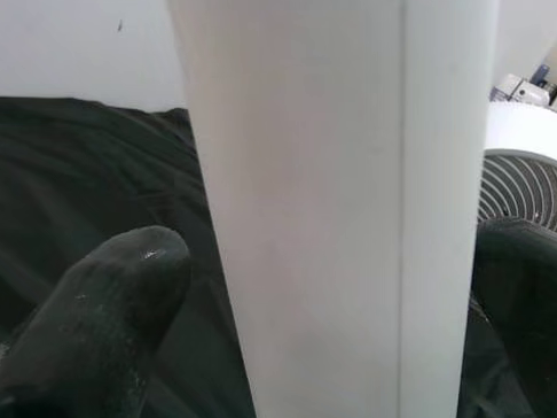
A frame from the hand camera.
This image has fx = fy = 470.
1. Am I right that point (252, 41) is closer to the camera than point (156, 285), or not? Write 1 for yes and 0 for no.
1
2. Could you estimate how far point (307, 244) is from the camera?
Point (307, 244) sits about 0.064 m away.
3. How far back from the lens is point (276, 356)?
I'd estimate 0.077 m.
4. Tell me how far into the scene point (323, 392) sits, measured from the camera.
Estimated at 0.076 m.
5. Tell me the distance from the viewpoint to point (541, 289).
0.074 m, roughly.
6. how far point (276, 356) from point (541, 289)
0.044 m or so.
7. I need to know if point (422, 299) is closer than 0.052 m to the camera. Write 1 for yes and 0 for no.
0
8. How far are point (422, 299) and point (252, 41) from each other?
0.042 m or so.
